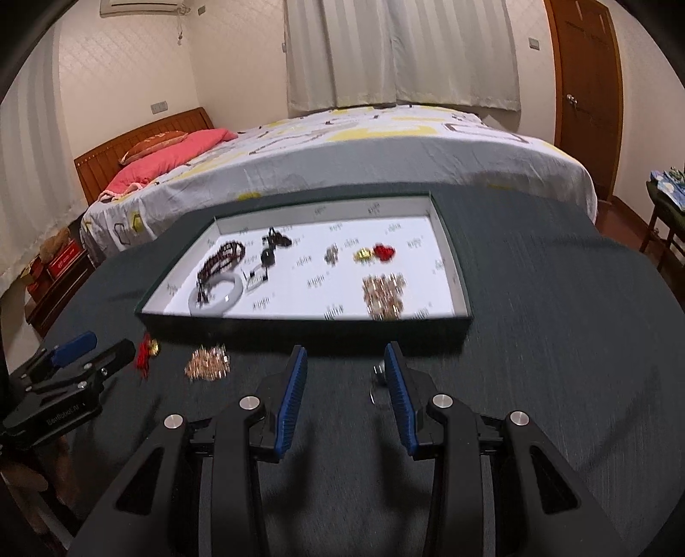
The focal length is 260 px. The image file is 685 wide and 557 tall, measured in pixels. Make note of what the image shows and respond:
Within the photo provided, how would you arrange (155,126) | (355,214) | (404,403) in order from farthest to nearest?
(155,126) > (355,214) > (404,403)

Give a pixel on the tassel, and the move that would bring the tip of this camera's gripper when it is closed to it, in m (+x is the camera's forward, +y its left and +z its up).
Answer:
(146, 349), offset (0.081, 0.210, -0.028)

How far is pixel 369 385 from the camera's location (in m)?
0.171

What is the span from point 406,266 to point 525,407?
0.563 ft

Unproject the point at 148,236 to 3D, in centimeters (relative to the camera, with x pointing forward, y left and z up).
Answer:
(73.1, 70.7, 18.1)

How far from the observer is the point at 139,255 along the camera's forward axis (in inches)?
16.22

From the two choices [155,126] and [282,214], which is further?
[155,126]

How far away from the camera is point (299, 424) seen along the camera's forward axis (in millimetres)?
156

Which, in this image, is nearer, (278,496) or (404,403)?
(404,403)

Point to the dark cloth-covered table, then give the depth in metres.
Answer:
(557,343), 0.161 metres

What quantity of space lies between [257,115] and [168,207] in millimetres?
1549

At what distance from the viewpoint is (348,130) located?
0.621 meters

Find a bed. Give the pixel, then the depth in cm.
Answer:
[385,142], 46.6 cm

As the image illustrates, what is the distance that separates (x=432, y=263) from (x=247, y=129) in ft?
7.241

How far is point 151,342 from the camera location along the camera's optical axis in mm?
220

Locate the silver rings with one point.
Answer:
[378, 371]

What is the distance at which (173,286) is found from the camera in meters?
0.283

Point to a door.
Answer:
[587, 94]

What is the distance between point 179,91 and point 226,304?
2371 mm

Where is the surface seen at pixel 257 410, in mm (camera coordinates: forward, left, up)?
(72, 28, -38)

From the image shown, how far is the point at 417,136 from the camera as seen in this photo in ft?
1.473

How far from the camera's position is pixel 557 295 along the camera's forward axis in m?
0.196
